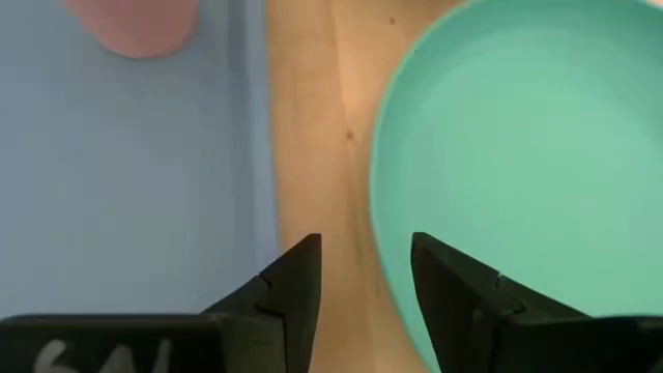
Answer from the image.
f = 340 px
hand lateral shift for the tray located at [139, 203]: left 0.105 meters
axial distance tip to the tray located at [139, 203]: 0.052 meters
